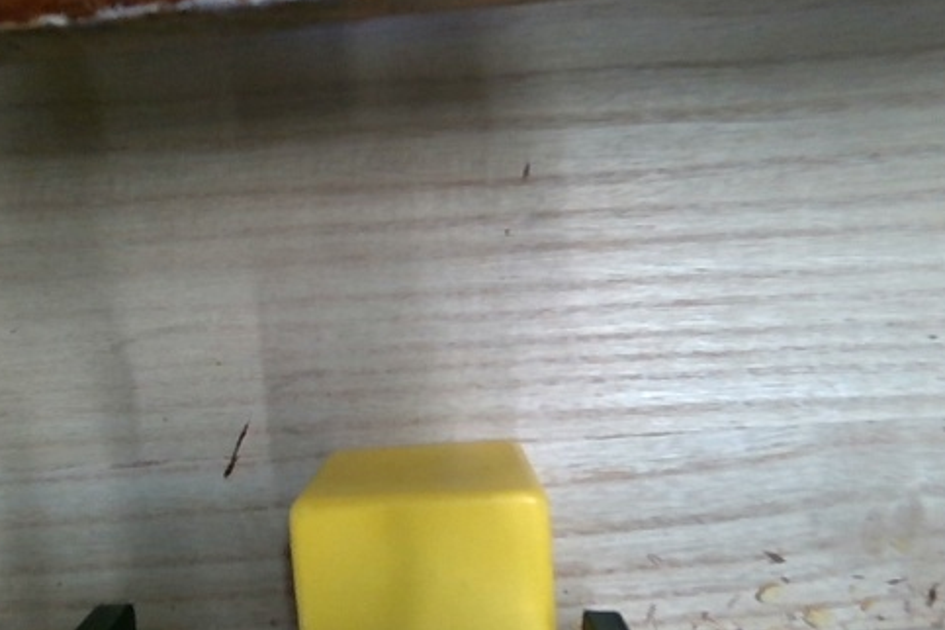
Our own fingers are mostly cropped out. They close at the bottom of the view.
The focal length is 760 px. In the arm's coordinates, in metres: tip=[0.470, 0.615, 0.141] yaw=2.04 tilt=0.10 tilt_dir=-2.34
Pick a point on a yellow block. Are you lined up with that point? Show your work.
Yellow block: pixel (421, 544)
Where the gripper would land: (365, 628)
Offset right in the picture ≈ 0.012 m
Offset up in the picture ≈ 0.024 m
Picture right, in the arm's axes = (cos(yaw), sin(yaw)) = (cos(2.04), sin(2.04)) = (-0.452, 0.892)
Picture up, in the arm's axes = (-sin(yaw), cos(yaw)) = (-0.892, -0.452)
Move = offset right * picture right + offset up * picture up = 0.012 * (-0.452, 0.892) + 0.024 * (-0.892, -0.452) = (-0.027, 0.000) m
Target = tip + move = (0.470, 0.615) + (-0.027, 0.000) = (0.443, 0.615) m
Distance to move = sqrt((-0.027)^2 + 0.000^2) = 0.027 m
Lined up (within 0.02 m)? 0.027 >= 0.02, so no
